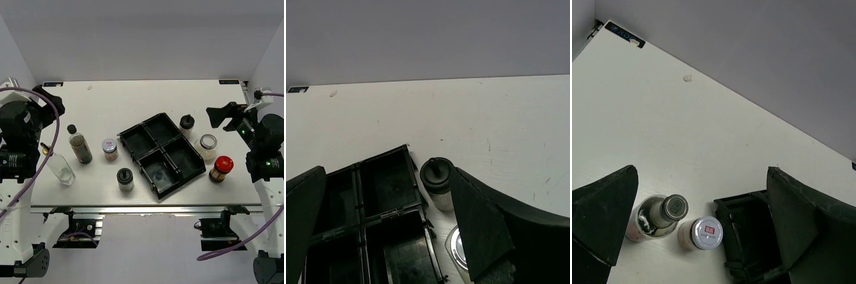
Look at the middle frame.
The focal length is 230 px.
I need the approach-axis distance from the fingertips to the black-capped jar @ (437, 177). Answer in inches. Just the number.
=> 4.8
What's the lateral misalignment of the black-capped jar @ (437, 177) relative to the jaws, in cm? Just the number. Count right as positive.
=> 7.3
